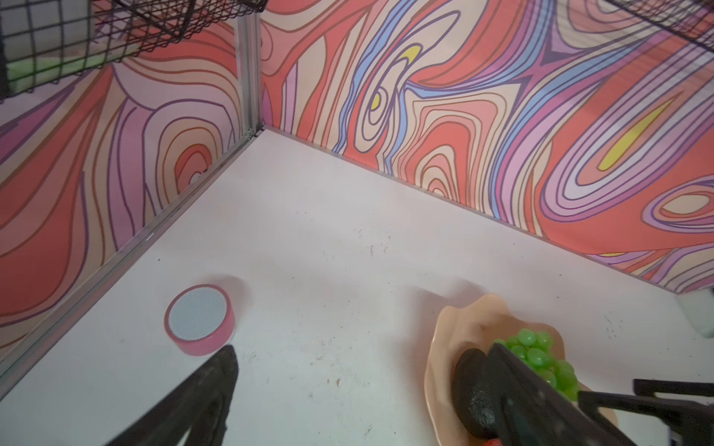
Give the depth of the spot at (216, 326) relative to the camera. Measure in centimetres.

Approx. 26.5 cm.

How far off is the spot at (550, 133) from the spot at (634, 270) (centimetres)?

Approx. 47.0 cm.

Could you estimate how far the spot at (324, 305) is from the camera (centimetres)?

Approx. 36.9 cm.

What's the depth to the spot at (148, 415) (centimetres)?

Approx. 6.6 cm.

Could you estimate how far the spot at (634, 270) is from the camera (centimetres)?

Approx. 65.1 cm.

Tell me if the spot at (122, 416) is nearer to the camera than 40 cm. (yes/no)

Yes.

